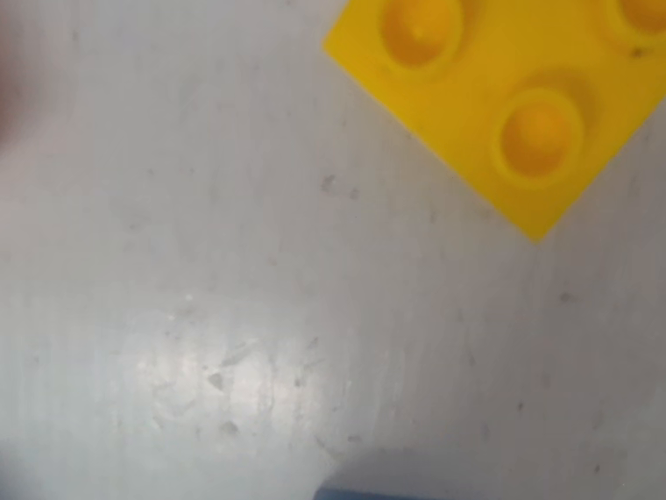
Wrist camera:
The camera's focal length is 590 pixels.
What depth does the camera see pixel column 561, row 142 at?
Around 6.4 cm

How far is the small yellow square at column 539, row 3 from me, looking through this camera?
Around 6.4 cm

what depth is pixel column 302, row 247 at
Around 8.5 cm

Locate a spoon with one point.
No spoon visible

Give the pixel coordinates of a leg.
No leg in view

